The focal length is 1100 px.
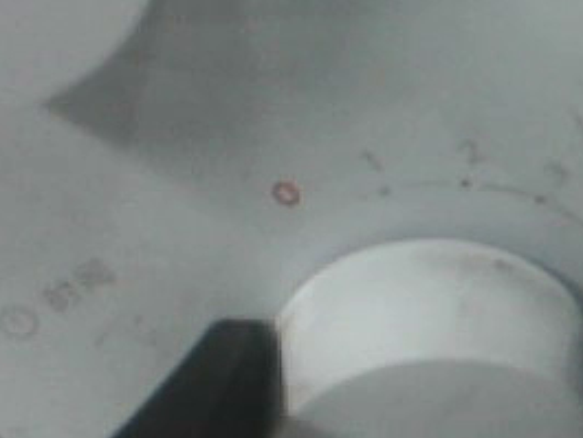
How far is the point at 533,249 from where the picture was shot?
0.113 m

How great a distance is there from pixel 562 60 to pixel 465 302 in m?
0.025

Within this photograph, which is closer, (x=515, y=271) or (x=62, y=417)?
(x=515, y=271)

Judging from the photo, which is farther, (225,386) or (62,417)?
(62,417)

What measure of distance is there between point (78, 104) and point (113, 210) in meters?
0.012

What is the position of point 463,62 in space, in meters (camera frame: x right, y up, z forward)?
(0.016, 0.015, 0.102)

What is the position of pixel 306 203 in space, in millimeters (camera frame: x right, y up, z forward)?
(2, 2, 112)

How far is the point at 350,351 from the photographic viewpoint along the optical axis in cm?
10.5

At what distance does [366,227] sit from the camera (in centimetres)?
11.3

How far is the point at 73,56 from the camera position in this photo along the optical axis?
8.7 cm

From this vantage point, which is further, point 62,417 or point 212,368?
point 62,417

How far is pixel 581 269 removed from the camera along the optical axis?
115 mm

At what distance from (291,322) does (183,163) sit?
0.020 meters

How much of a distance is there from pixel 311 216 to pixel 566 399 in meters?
0.031

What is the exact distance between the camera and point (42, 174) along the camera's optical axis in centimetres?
11.3

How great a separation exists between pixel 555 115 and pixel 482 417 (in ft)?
0.097

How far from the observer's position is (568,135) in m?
0.106

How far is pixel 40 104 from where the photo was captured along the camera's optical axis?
0.108 metres

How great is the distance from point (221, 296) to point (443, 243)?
0.025 meters

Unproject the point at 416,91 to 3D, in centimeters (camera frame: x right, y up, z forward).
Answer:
(1.2, 1.2, 10.4)

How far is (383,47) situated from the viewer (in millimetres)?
101
